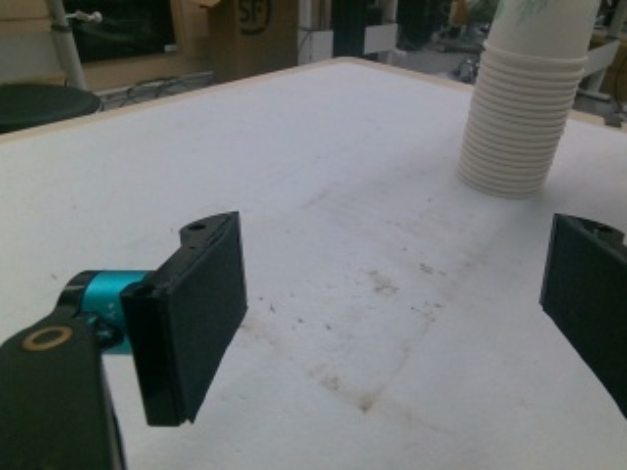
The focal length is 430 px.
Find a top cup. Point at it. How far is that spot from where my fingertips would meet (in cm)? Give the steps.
Where the fingertips would meet: pixel (393, 262), depth ≈ 11.4 cm
Top cup: pixel (541, 28), depth ≈ 26.8 cm
Ahead = object depth - fingertip depth = 26.8 - 11.4 = 15.4 cm
Right of the fingertips ≈ 10.8 cm
Down from the fingertips ≈ -13.8 cm
Distance = √(ahead² + right² + down²) = √(15.4² + 10.8² + (-13.8)²) = 23.3 cm
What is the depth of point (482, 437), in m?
0.166
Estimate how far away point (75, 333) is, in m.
0.062
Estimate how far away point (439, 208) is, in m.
0.311
